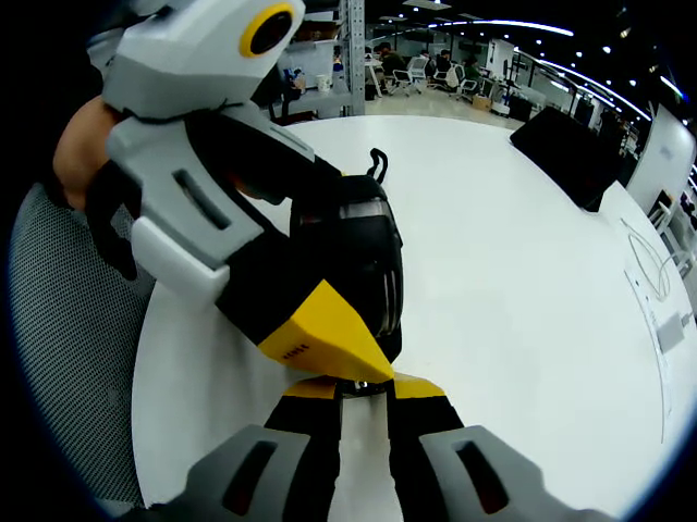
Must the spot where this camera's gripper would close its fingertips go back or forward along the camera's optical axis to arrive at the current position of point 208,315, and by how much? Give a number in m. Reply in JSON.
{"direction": "forward", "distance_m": 0.023}

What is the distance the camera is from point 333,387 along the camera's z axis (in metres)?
0.088

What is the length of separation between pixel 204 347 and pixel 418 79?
5296mm

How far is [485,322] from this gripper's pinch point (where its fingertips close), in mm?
88

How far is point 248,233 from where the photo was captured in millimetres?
66

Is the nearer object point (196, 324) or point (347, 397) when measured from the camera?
point (347, 397)

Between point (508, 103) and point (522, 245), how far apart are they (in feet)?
16.770

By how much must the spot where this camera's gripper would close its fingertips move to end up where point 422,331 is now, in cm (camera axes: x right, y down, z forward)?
(3.7, -2.1, 1.3)

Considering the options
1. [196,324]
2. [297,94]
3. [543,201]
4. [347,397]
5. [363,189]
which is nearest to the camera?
[363,189]

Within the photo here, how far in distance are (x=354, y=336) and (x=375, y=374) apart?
0.021 meters

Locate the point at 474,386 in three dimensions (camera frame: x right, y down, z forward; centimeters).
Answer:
(7.1, 7.3, 11.4)

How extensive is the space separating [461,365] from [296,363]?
102mm

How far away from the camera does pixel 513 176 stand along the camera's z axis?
0.261m

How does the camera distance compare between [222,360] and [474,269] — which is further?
[474,269]

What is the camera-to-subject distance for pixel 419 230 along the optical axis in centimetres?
19.3

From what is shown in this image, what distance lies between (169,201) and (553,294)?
249 millimetres

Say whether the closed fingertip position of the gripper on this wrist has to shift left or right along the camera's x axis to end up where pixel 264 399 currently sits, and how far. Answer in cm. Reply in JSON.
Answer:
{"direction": "left", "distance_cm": 6.0}

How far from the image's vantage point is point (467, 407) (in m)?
0.106

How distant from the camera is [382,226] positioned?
0.270 ft

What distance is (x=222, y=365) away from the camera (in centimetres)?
12.5

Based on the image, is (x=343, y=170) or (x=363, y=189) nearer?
(x=363, y=189)

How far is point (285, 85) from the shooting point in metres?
0.689

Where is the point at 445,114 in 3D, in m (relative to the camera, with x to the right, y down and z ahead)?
(1.313, -2.270, 2.709)

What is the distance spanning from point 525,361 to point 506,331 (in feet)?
0.089

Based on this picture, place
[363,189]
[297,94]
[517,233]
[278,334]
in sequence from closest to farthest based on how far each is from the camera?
[278,334]
[363,189]
[517,233]
[297,94]

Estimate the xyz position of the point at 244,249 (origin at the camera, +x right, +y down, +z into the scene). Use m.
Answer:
(-0.034, -0.005, 0.063)

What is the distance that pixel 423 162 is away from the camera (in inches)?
10.62
